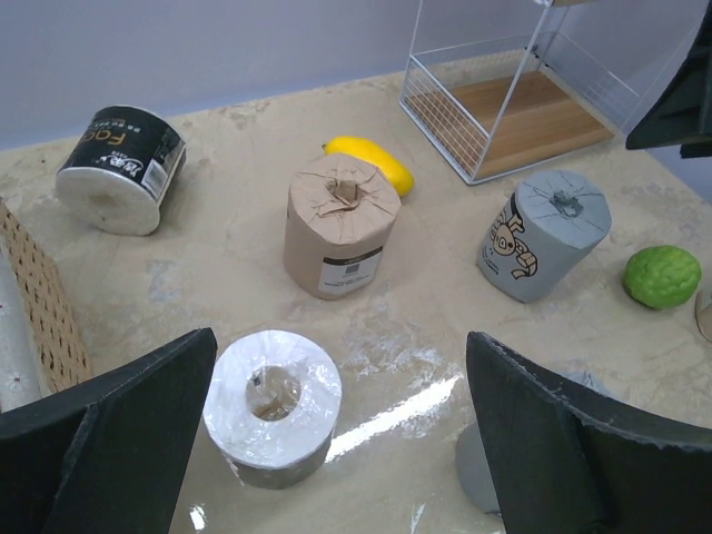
Would the green fruit located at (663,275) have to shift left in the image to move horizontally toward the tan roll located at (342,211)?
yes

If the camera photo were rotated 180 degrees, which side of the tan roll would the green fruit located at (663,275) appear on: right or left?
left

